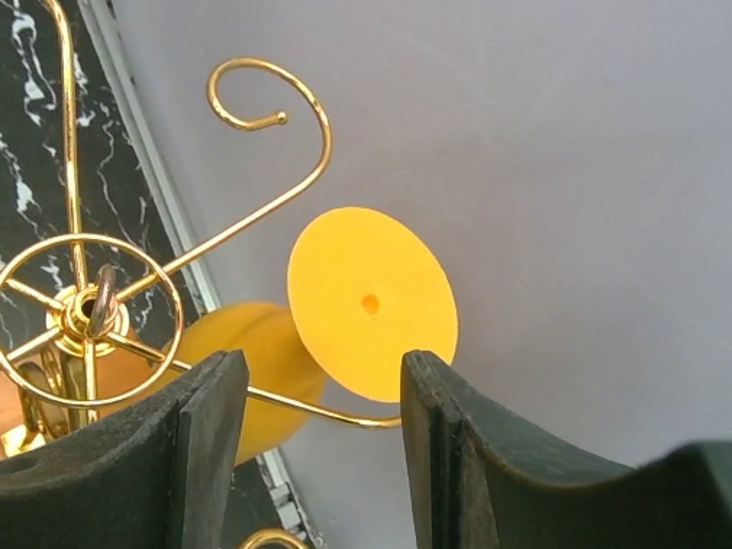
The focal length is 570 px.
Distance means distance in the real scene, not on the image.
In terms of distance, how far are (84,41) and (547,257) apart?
1.690 ft

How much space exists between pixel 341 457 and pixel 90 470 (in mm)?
450

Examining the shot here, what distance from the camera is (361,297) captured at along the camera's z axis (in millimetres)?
208

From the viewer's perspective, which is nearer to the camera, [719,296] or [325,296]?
[325,296]

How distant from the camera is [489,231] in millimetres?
308

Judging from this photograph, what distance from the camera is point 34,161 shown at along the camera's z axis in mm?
493

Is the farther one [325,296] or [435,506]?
[325,296]

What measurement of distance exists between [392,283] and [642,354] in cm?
12.7

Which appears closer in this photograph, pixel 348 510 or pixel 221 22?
pixel 221 22

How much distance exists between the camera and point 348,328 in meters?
0.199

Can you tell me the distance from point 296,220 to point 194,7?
0.716 feet

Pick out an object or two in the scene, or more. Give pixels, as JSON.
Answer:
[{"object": "yellow wine glass", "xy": [371, 304]}]

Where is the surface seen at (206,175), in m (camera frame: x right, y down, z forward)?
(-0.152, -0.094, 0.542)

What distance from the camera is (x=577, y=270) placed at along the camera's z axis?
0.900ft

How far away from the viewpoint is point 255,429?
25.7 cm

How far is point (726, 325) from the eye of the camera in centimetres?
23.1

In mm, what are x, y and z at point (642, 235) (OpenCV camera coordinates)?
(119, -17, 247)

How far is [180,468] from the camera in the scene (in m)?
0.090
